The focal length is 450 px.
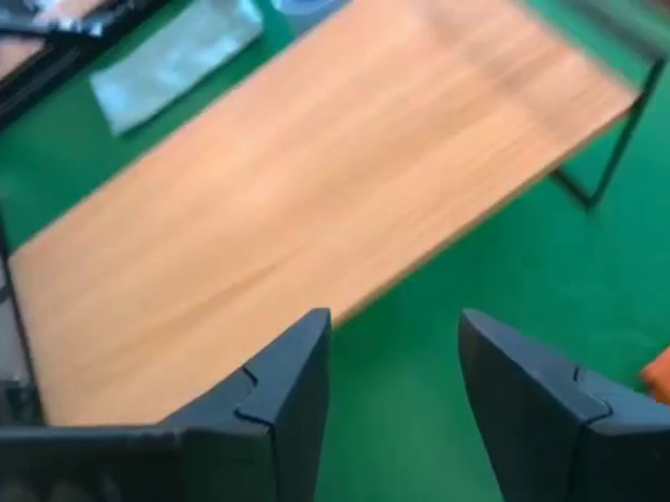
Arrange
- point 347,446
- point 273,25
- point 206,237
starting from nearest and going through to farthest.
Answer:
point 206,237, point 347,446, point 273,25

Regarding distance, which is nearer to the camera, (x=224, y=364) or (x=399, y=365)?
(x=224, y=364)

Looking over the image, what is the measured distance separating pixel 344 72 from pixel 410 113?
0.06 metres

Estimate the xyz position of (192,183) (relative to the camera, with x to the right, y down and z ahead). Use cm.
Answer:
(-9.9, -4.7, 32.7)

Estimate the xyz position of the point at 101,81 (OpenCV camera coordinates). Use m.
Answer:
(-0.310, -0.225, 0.625)

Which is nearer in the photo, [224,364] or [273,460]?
[273,460]

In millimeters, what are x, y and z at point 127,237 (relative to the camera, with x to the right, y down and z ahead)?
(-145, -10, 330)

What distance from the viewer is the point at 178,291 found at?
0.30 m

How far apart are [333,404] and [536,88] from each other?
28.7 centimetres

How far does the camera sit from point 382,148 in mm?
285

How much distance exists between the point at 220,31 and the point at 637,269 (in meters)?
0.54

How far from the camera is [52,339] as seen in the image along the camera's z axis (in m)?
0.32

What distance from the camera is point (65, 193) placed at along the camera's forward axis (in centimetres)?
58.5

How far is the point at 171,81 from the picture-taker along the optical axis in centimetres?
58.8

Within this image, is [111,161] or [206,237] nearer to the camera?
[206,237]

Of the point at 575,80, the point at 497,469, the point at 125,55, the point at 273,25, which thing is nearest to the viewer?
the point at 497,469

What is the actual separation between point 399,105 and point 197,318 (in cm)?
18.4

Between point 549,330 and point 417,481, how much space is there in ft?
0.51

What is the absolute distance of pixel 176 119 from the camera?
0.57 metres

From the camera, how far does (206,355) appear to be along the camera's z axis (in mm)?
275

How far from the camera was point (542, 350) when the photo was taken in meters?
0.08

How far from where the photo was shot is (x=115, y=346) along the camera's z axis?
0.30 metres

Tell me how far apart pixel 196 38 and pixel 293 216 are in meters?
0.43
